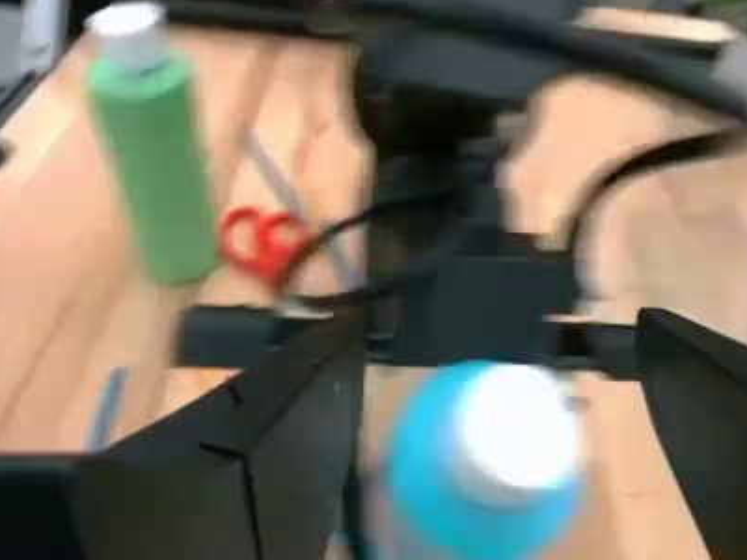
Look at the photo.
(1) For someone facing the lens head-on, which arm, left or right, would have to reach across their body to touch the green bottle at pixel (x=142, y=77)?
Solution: left
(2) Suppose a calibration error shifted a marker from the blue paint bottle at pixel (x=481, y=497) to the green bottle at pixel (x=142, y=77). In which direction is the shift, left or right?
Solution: left
